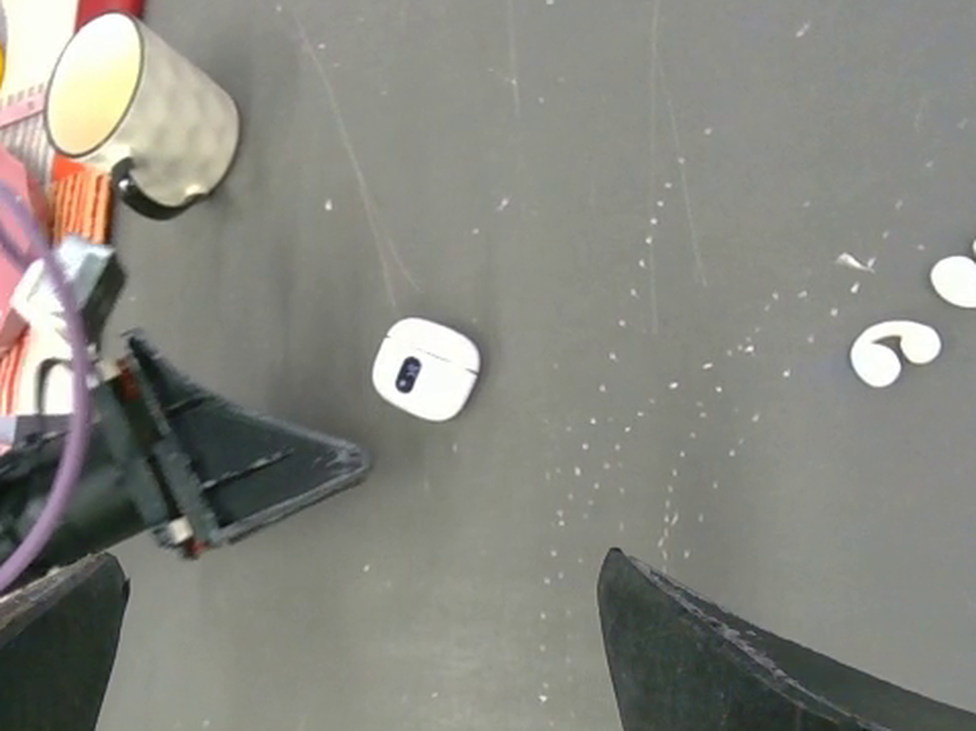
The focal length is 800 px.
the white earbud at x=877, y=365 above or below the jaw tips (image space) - Above.
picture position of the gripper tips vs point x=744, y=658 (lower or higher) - Higher.
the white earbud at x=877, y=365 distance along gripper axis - 13.8 cm.
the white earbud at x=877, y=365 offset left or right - 19.1 cm to the right.
